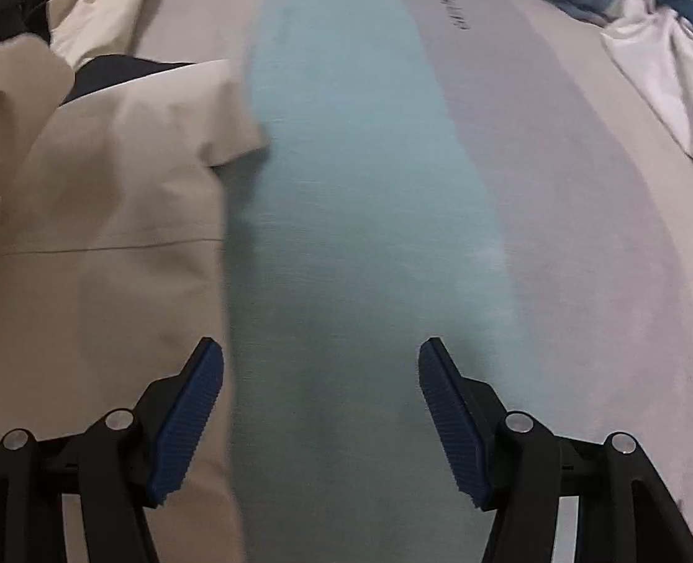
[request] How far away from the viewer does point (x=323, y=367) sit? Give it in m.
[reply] 0.168
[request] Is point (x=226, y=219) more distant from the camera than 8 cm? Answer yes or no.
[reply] Yes
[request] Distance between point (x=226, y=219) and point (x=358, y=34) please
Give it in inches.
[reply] 8.3
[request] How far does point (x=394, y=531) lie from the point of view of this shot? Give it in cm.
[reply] 13.7
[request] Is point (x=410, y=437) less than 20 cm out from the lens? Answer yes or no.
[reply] Yes
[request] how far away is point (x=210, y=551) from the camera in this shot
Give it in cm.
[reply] 11.3
